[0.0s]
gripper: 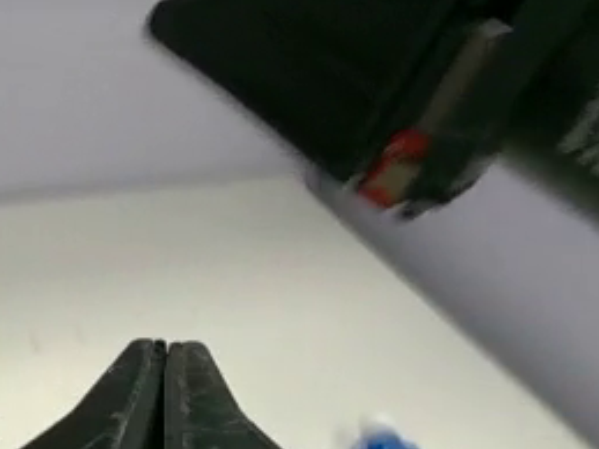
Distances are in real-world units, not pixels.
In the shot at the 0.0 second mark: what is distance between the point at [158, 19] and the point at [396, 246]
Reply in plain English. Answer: In the real scene, the point at [158, 19] and the point at [396, 246] are separated by 86.8 cm, point to point.
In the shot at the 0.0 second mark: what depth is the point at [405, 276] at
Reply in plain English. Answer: In camera coordinates, the point at [405, 276] has a depth of 103.5 cm.
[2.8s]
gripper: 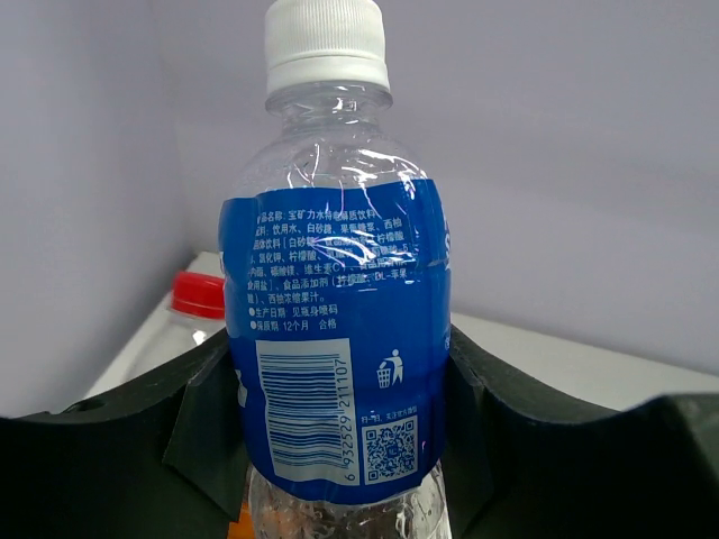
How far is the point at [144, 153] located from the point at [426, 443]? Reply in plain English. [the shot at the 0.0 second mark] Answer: The estimated distance from the point at [426, 443] to the point at [144, 153] is 41.8 cm.
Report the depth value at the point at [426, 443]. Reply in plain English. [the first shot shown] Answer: Relative to the camera, the point at [426, 443] sits at a depth of 80.6 cm.
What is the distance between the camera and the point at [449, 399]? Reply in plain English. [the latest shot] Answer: From where the picture was taken, the point at [449, 399] is about 10.8 cm away.
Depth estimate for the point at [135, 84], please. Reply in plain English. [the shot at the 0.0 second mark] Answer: Relative to the camera, the point at [135, 84] sits at a depth of 91.0 cm.
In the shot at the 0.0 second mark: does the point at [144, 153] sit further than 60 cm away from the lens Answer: yes
